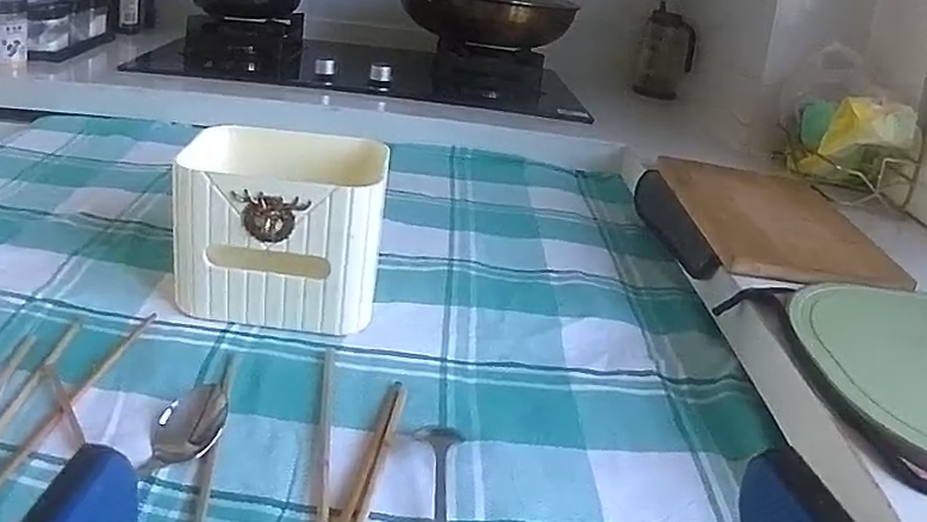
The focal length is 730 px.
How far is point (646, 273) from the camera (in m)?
0.75
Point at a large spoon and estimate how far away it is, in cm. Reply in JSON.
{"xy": [436, 436], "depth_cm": 46.1}
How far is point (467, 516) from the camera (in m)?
0.40
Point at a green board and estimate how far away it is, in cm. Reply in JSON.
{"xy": [887, 350], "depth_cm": 48.5}
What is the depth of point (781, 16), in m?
1.01
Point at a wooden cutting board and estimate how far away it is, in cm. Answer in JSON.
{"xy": [767, 227], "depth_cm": 69.9}
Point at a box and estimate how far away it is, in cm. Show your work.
Position in the image: (278, 216)
Edges: (173, 217), (379, 240)
Size in the image = √((379 − 173)² + (240 − 217)²) = 207 px
True size ≈ 15.8 cm
Distance = focal length × true size / size in the image = 730 × 15.8 / 207 = 55.7 cm
